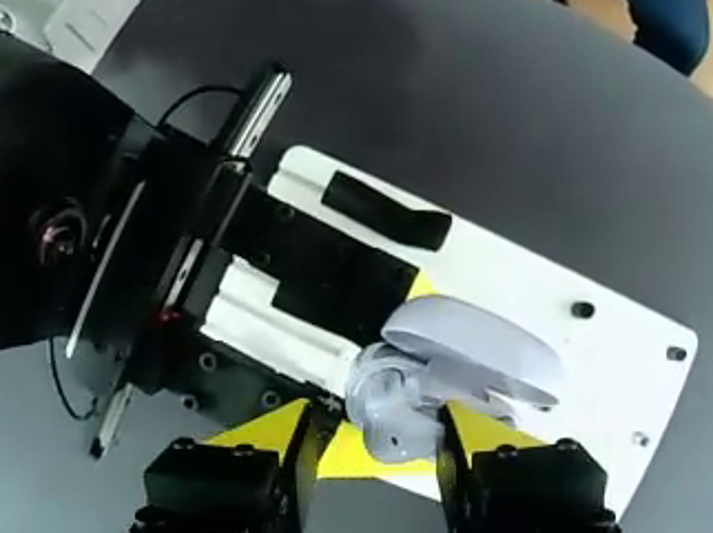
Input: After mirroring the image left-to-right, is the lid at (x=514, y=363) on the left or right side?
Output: Left
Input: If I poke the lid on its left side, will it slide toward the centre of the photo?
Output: No
